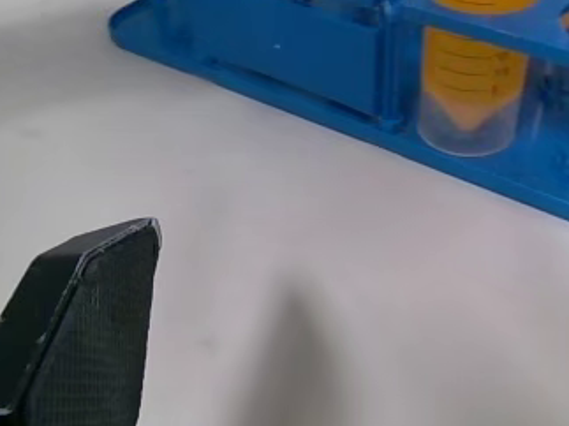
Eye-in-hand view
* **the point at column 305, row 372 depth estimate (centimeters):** 14.6
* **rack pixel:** column 289, row 22
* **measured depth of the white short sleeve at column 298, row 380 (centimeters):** white short sleeve not found
